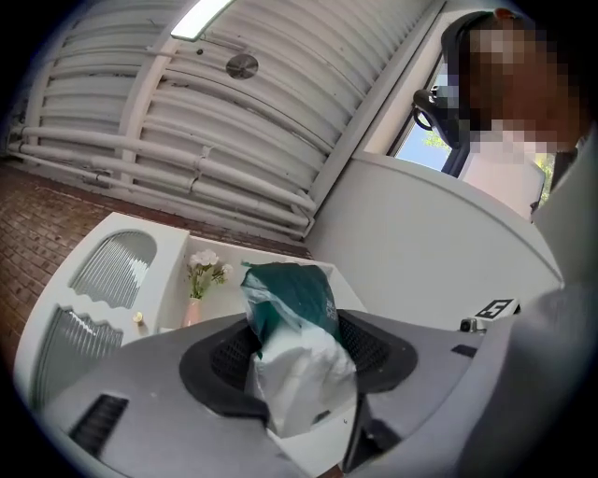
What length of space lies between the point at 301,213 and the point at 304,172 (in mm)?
472

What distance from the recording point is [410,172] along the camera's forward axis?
77.3 cm

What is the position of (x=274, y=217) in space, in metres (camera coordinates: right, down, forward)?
(-0.213, -0.175, 1.183)

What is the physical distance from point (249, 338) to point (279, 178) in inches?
58.52

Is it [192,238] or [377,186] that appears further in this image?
[377,186]

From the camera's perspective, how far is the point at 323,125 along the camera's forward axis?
1.19 metres

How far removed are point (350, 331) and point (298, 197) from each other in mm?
1124

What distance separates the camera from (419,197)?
72.7 cm

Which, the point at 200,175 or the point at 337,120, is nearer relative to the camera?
the point at 200,175

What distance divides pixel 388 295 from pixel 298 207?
1155 mm

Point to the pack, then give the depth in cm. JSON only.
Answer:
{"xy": [289, 345], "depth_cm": 7.7}

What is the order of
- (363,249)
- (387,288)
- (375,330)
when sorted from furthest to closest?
(363,249)
(387,288)
(375,330)

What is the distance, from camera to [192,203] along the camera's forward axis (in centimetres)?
89.8

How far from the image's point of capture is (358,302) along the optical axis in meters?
0.58

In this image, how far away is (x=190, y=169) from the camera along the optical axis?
2.679 feet

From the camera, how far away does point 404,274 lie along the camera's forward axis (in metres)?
0.72

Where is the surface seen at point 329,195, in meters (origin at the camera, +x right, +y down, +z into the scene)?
(0.322, -0.460, 1.455)

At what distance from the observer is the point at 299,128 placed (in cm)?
114.4
